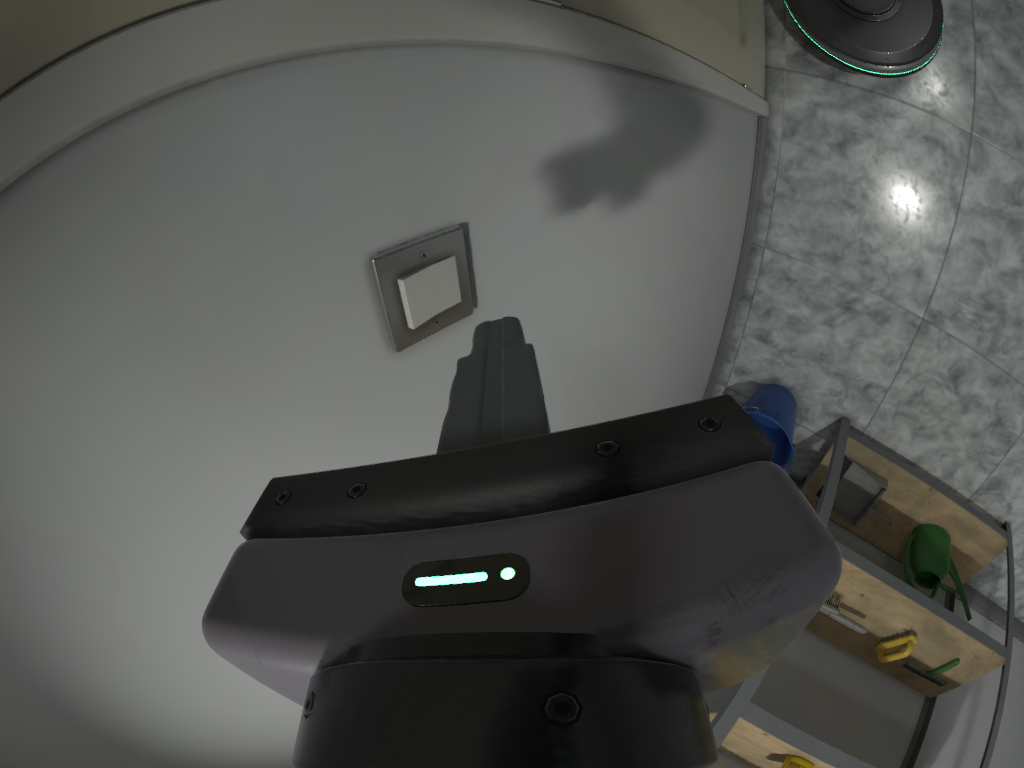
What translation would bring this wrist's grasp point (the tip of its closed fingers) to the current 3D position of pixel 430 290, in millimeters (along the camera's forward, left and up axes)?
(116, 61, 55)

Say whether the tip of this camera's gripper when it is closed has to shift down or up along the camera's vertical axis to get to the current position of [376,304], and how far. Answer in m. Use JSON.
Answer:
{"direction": "up", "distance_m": 0.043}

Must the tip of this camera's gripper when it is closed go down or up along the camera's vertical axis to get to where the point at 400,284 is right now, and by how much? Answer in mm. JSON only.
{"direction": "up", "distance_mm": 55}

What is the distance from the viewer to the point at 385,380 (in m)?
0.326

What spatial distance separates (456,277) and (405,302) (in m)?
0.054

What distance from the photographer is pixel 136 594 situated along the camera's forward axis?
0.628 ft

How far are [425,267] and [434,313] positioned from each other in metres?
0.042

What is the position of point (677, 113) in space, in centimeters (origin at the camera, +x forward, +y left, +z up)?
(46.6, -26.2, 42.7)

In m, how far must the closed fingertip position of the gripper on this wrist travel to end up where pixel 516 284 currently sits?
0.224

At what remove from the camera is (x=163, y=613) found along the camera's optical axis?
217 mm

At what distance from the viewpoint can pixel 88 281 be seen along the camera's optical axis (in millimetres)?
121

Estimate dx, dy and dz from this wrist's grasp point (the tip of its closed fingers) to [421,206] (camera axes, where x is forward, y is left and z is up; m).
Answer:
(0.091, 0.066, 0.119)

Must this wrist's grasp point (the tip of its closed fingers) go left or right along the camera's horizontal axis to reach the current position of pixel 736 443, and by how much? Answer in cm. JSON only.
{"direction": "right", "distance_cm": 4.5}

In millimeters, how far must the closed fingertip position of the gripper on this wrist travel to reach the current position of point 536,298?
254

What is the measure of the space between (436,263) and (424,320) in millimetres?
47

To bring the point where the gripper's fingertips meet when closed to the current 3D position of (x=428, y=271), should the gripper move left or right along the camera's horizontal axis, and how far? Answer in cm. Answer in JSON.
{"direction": "left", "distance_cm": 6.1}

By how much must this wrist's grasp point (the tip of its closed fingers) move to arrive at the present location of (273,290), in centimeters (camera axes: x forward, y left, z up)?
(3.8, 15.7, 4.3)

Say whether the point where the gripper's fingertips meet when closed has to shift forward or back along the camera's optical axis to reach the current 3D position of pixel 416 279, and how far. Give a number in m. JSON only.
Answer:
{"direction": "forward", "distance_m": 0.099}

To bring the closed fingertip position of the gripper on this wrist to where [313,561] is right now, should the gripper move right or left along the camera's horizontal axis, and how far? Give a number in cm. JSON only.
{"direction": "left", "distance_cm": 3.0}

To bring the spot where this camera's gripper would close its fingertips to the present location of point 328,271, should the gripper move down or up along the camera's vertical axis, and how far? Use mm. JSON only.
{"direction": "up", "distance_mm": 60}
